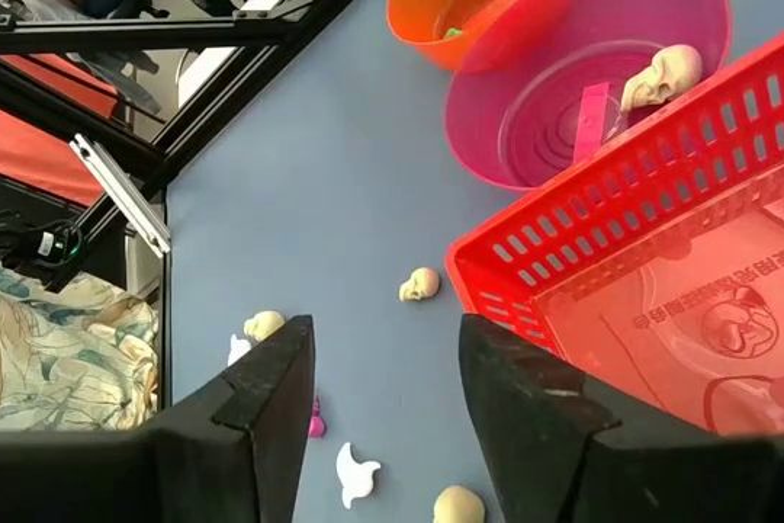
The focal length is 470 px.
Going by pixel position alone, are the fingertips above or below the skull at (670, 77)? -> Below.
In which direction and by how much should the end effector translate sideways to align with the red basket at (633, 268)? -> Right: 11.6 centimeters.
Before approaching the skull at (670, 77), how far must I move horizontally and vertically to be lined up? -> Right: 13.3 centimeters; up: 5.9 centimeters.
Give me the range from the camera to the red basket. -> 20.4 centimeters.
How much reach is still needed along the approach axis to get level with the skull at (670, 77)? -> 12.4 centimeters.
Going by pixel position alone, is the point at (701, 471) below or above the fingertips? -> Below.
